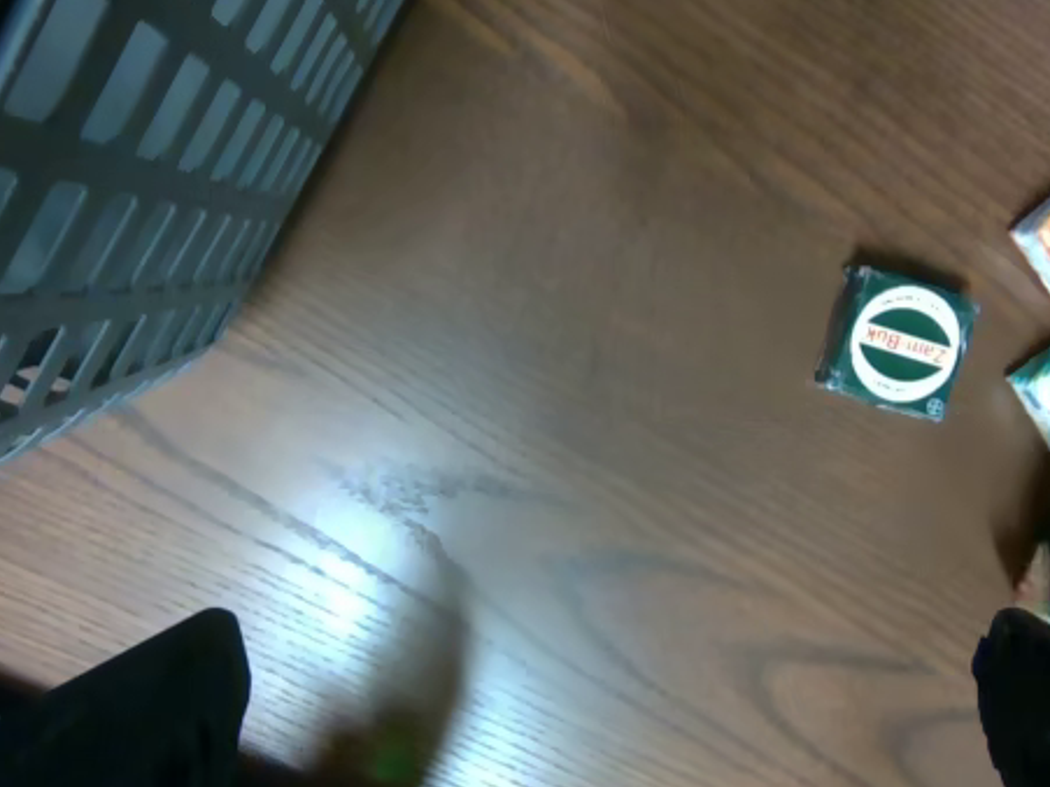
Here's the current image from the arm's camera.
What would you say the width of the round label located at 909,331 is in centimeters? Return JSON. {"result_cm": 5.3}
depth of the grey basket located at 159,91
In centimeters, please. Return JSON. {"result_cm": 17.3}
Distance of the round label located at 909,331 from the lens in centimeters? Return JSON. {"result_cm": 36.3}
